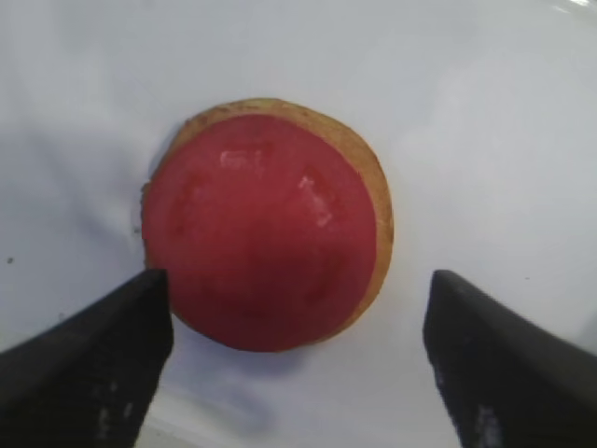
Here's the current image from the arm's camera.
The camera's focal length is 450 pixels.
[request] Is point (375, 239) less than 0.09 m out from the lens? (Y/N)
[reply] N
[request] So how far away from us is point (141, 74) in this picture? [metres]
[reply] 0.177
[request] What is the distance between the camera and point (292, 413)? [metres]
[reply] 0.197
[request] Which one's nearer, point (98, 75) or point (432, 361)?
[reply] point (432, 361)
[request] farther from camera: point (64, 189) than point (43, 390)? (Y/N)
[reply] Y
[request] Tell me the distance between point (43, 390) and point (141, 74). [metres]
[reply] 0.139
